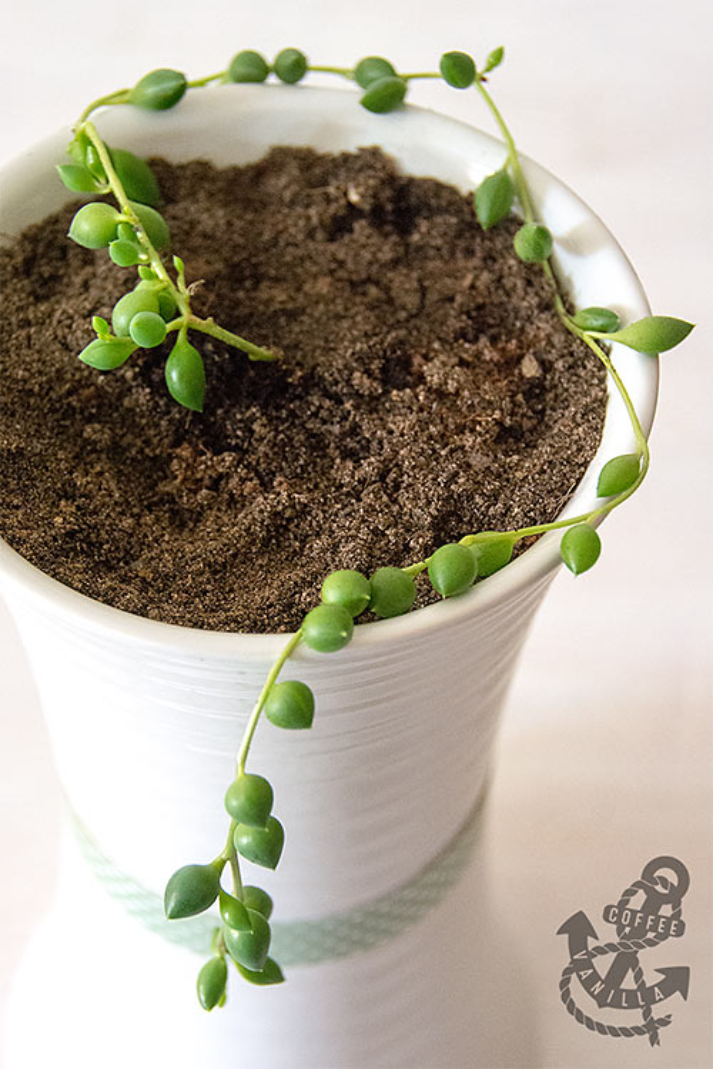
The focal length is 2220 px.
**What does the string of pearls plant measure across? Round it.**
3 inches

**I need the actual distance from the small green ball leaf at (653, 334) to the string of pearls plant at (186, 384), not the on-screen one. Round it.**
3 inches

